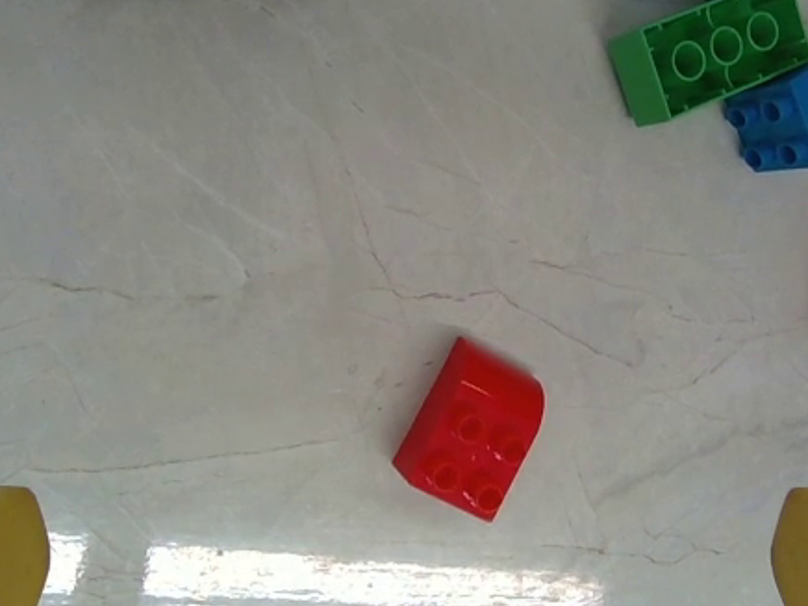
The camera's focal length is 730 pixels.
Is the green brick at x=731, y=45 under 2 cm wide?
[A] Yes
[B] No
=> B
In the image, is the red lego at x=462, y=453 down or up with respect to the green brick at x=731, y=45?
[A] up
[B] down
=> B
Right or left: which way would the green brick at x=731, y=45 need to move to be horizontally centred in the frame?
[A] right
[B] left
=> B
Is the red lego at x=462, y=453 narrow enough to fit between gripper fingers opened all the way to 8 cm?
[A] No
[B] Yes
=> B
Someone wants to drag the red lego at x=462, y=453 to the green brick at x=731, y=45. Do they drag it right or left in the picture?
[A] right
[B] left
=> A
